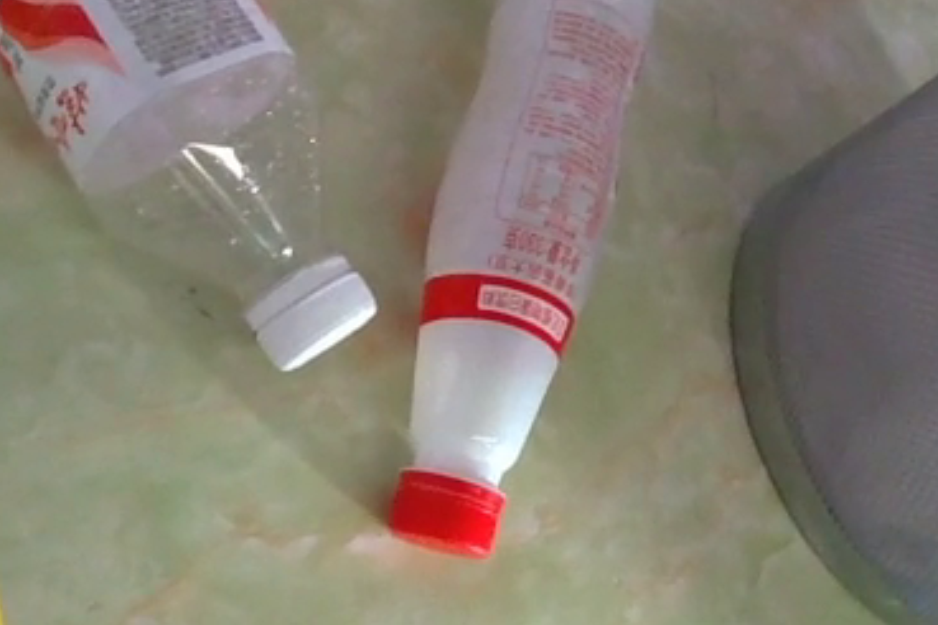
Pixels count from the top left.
### After swapping the white-capped bottle near 143,64 with the red-capped bottle near 517,229, is the white-capped bottle near 143,64 on the right or left side of the red-capped bottle near 517,229, as seen by the camera?
[a] right
[b] left
[a]

### In a horizontally flipped, selfie-style version of this photo, is the white-capped bottle near 143,64 on the left or right?
[a] left
[b] right
[b]

### If the items were listed from top to bottom as they appear in the image, would the white-capped bottle near 143,64 come after the red-capped bottle near 517,229?
[a] yes
[b] no
[b]

